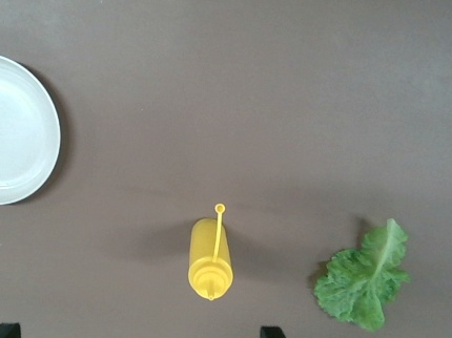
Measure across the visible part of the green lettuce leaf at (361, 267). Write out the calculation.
Physical size ≈ 9.9 cm
Endpoints: (337, 253), (398, 288)
Size in pixels = √((398 − 337)² + (288 − 253)²) = 70 px
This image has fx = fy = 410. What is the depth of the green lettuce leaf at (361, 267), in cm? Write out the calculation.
Distance = focal length × physical size ÷ size in pixels = 410 × 9.9 ÷ 70 = 58.0 cm
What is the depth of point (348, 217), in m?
0.555
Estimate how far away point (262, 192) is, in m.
0.554
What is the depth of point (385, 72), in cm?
50.7
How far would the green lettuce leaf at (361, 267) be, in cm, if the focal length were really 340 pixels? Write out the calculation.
Distance = focal length × physical size ÷ size in pixels = 340 × 9.9 ÷ 70 = 48.1 cm
